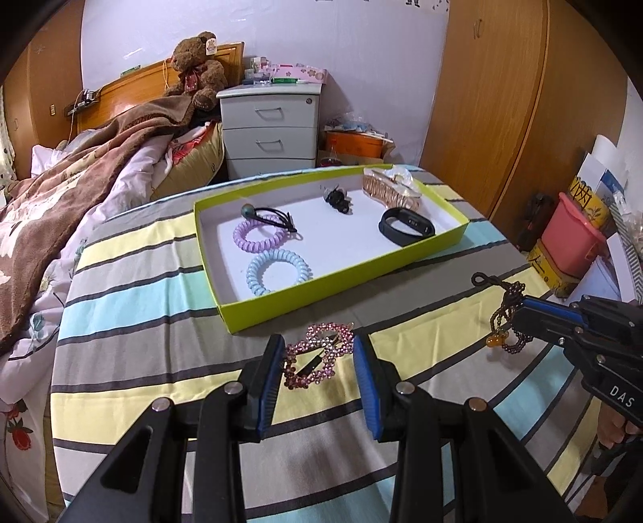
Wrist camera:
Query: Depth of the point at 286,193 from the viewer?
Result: 28.4 cm
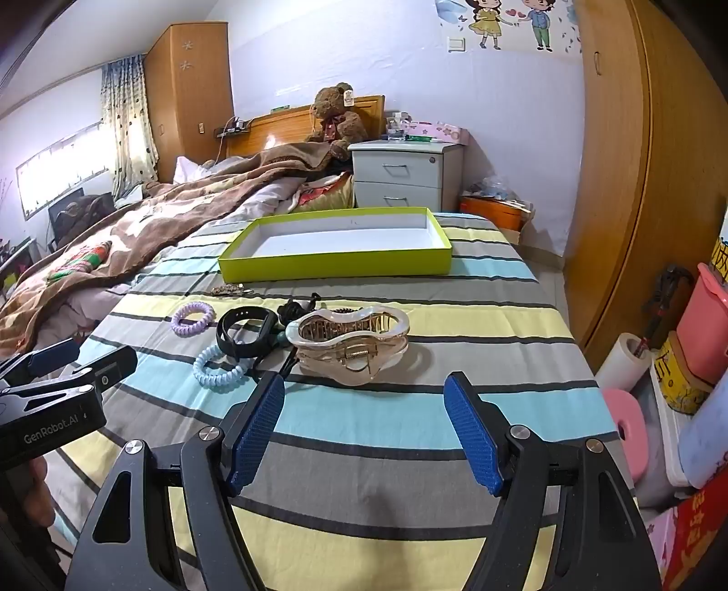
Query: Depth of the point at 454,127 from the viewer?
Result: 106.3 cm
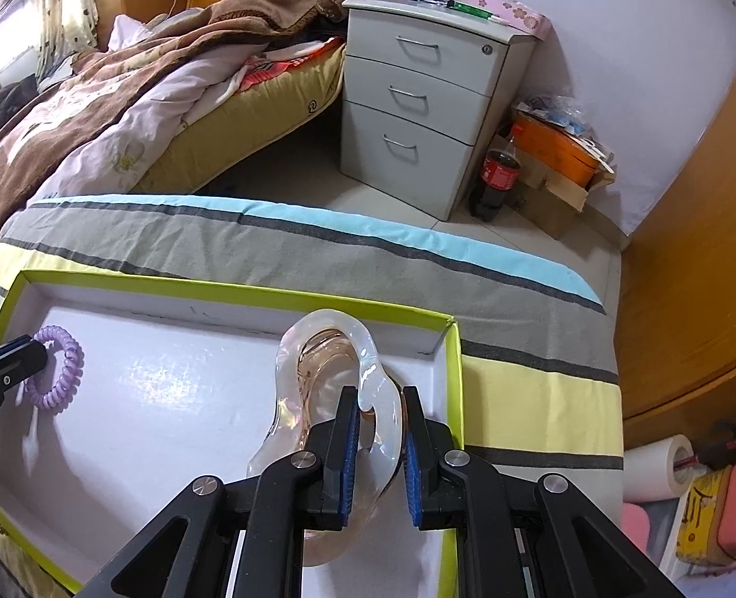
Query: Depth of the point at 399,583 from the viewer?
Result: 9.4 cm
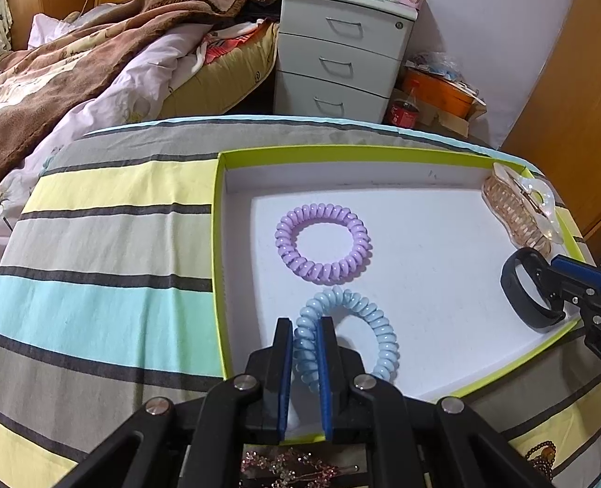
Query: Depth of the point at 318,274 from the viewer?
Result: 14.9 cm
